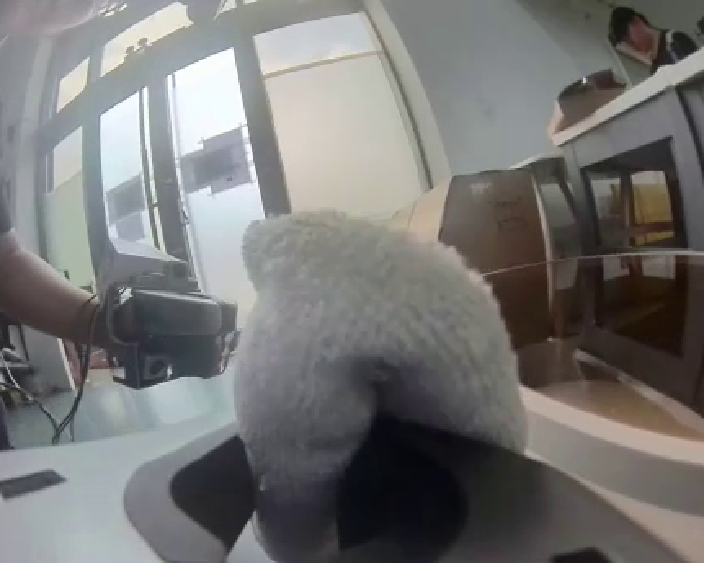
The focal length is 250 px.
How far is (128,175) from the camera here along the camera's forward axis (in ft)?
4.401

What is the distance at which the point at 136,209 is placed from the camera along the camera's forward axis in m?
1.370

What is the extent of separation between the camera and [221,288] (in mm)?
1621

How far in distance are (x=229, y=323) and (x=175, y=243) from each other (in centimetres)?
171.2

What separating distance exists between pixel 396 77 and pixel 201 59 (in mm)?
1577

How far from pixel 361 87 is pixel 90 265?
2427 millimetres

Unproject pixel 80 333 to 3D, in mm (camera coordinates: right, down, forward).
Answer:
(-317, 65, 181)

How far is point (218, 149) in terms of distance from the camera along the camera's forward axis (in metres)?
1.482

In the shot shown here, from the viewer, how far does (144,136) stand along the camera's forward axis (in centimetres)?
134.8

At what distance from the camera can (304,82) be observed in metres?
1.515

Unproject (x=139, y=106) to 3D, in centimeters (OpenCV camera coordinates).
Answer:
(-168.2, -151.5, 131.4)

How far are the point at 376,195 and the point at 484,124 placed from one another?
823 millimetres

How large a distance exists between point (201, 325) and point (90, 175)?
7.906 feet

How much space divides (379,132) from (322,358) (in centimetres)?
190.3

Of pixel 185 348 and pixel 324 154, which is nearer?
pixel 185 348

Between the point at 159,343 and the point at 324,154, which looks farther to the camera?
the point at 324,154

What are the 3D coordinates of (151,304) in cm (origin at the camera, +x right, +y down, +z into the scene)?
(-17.3, 2.1, 17.0)

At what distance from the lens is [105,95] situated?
4.038 feet

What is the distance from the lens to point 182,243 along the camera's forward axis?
145.3cm

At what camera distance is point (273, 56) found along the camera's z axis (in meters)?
1.462

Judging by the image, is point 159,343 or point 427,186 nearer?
point 159,343
